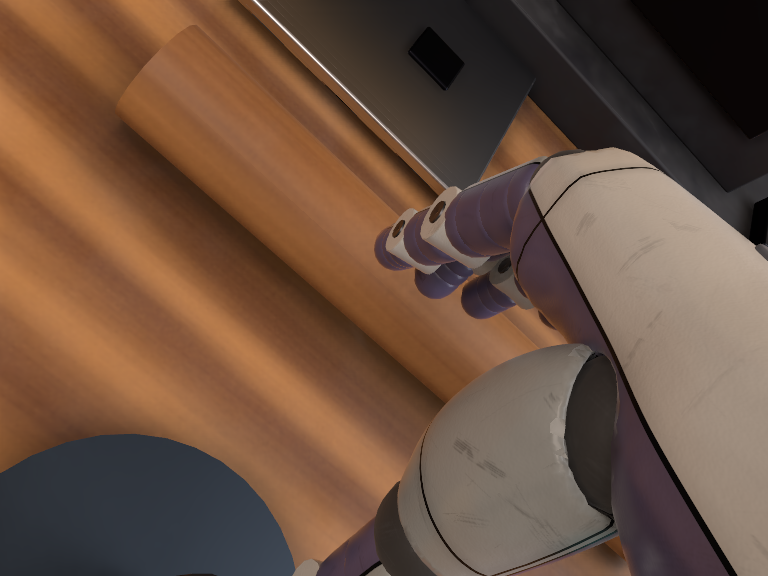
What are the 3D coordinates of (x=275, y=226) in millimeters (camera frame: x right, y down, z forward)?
(-39, -22, 261)

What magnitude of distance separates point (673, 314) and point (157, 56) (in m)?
0.204

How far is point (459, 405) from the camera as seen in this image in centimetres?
11.0

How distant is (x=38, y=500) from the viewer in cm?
19.3

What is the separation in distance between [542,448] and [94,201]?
0.677ft

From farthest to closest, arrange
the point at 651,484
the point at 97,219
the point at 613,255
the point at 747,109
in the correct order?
the point at 747,109 → the point at 97,219 → the point at 613,255 → the point at 651,484

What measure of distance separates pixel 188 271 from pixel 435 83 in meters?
0.172

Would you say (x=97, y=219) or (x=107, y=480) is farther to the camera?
(x=97, y=219)

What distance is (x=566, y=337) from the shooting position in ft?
0.377

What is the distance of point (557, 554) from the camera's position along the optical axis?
0.105m

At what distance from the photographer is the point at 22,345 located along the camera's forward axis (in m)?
0.223

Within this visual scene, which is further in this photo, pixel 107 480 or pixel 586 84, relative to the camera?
pixel 586 84

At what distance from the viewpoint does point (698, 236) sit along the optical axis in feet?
0.341

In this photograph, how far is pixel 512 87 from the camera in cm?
40.5

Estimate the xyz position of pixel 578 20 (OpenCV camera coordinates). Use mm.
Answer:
(115, -158, 425)

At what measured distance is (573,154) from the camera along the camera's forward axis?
0.447 ft

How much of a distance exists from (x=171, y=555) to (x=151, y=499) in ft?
0.056

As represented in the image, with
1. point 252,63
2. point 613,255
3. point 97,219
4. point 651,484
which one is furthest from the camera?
point 252,63

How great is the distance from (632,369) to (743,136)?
1.318 feet

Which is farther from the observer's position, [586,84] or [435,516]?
[586,84]

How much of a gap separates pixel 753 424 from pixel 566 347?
3.2 centimetres

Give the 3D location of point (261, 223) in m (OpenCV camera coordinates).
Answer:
(-0.045, -0.024, 0.262)

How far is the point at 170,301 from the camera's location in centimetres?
25.6
